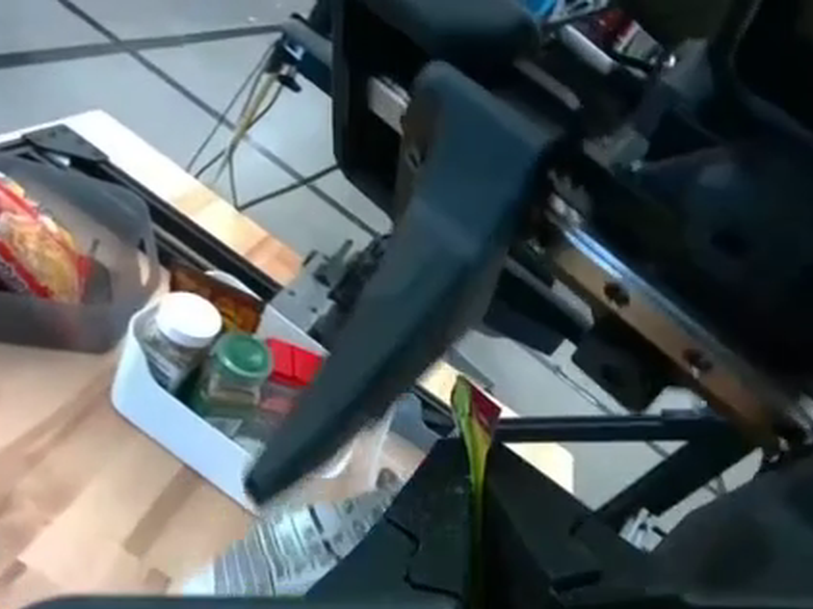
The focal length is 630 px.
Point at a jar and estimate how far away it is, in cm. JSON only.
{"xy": [182, 324], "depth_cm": 44.6}
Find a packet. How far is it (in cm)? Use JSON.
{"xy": [20, 241], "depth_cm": 45.2}
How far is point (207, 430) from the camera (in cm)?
47.0
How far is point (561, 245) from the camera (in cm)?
13.0
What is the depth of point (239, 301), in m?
0.493
